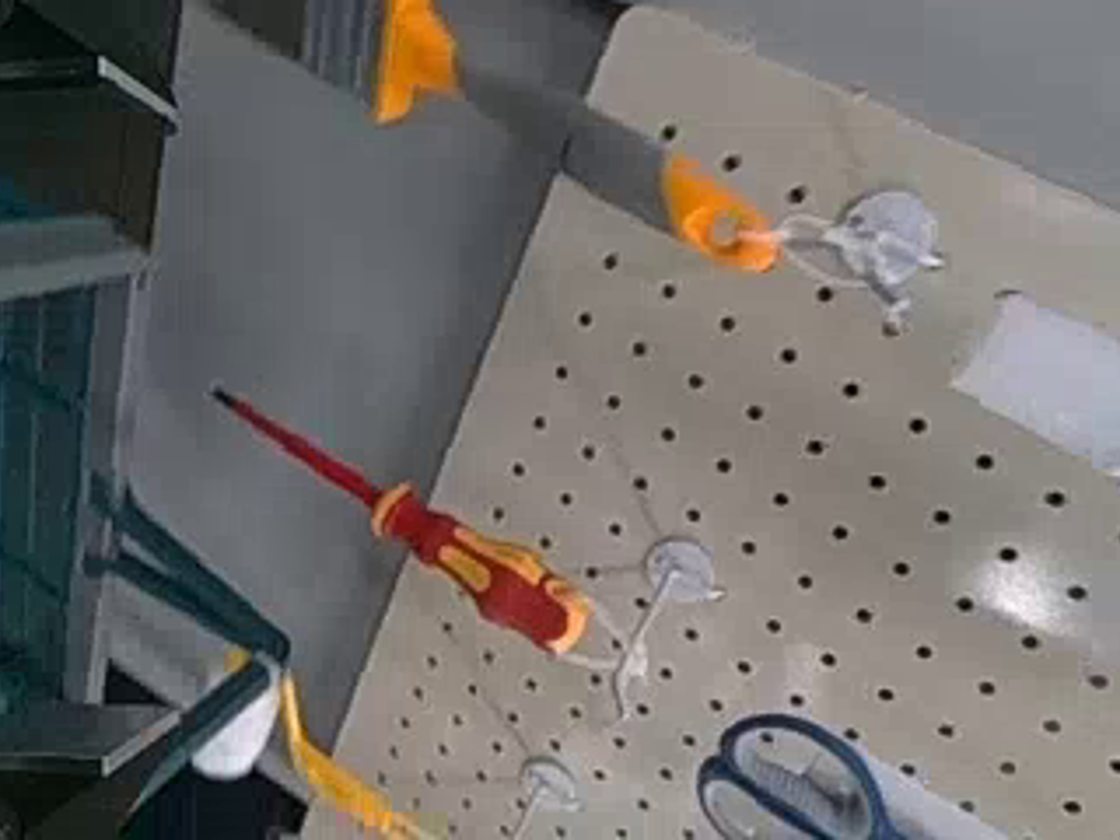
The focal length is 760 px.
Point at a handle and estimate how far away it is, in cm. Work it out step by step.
Pixel: (523, 596)
Endpoints: (376, 515), (587, 626)
Apparent size = √((587 − 376)² + (626 − 515)²) = 238 px
Real size ≈ 9.8 cm
Distance = focal length × real size ÷ apparent size = 760 × 9.8 ÷ 238 = 31.3 cm
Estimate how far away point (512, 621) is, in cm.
30.6
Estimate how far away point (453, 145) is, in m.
0.38
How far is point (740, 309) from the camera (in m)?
0.32
